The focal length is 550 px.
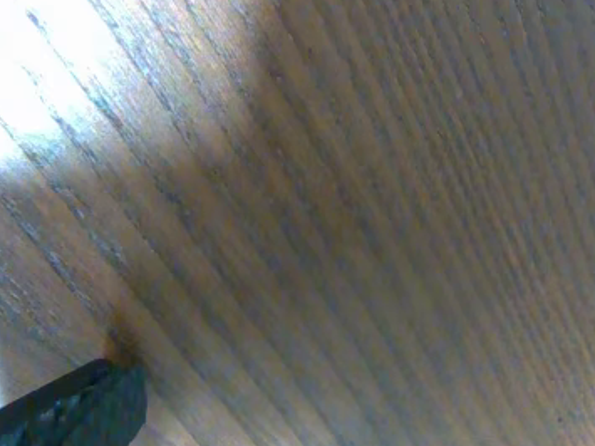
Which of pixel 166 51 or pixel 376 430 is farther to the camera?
pixel 376 430

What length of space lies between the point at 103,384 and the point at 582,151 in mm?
105

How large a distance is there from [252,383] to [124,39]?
0.068 meters

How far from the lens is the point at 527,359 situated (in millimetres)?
130

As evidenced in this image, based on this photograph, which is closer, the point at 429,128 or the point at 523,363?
the point at 429,128

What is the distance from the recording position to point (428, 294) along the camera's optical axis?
0.116 m

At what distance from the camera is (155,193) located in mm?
96

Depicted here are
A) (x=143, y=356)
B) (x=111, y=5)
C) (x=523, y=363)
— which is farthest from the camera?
(x=523, y=363)

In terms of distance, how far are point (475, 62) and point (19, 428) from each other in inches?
3.65

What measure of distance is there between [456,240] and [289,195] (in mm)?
38

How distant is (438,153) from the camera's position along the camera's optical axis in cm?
10.5

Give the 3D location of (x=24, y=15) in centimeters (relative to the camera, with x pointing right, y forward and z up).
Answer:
(-3.8, 8.3, 3.0)

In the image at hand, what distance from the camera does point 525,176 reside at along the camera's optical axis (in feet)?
0.365

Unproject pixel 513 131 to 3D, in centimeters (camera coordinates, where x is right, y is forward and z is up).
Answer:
(4.5, 10.7, 1.9)

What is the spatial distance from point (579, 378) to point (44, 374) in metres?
0.124

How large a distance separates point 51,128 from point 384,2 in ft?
0.188

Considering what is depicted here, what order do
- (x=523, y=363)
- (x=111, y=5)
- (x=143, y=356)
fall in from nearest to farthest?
(x=111, y=5) < (x=143, y=356) < (x=523, y=363)

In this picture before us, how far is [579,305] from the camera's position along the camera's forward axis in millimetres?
128

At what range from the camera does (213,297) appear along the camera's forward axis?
4.14 inches

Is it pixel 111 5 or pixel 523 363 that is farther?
pixel 523 363

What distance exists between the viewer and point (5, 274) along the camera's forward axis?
96 mm

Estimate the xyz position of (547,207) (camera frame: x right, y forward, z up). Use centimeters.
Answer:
(5.6, 11.6, 0.3)

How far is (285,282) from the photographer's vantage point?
107mm
